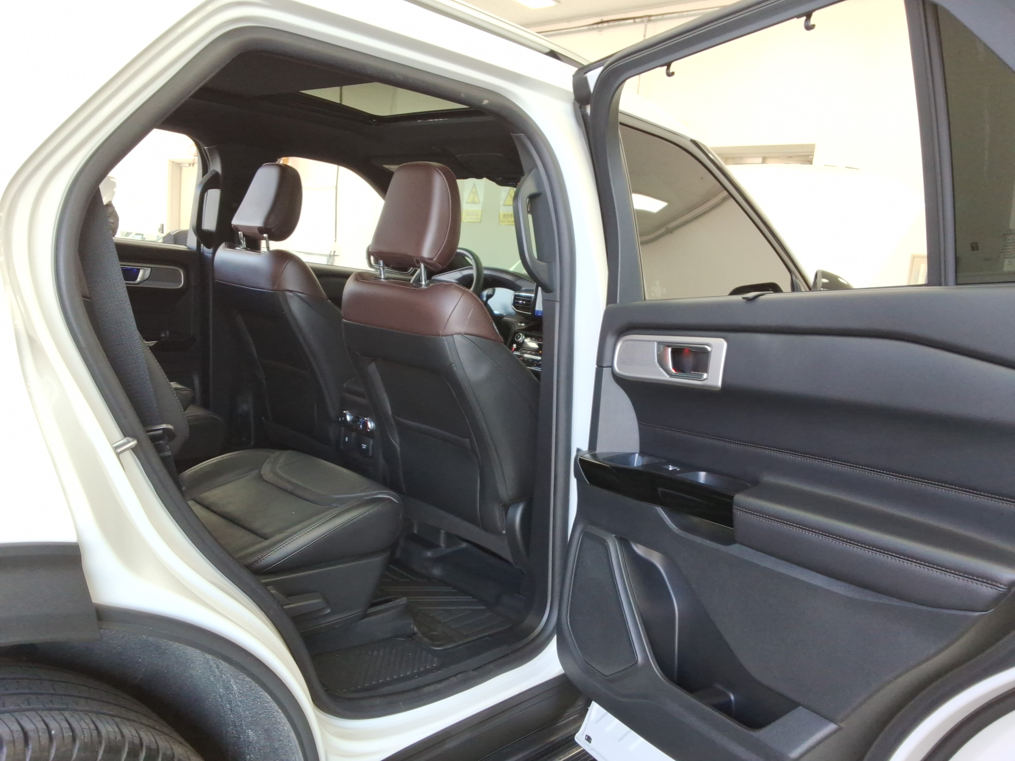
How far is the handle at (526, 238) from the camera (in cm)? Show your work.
Edge pixels: (527, 173), (545, 292)
Actual size ≈ 24.2 cm
Apparent size = √((545 - 527)² + (292 - 173)²) = 120 px
Focal length ≈ 820 px
Distance = focal length × actual size / apparent size = 820 × 24.2 / 120 = 165.4 cm
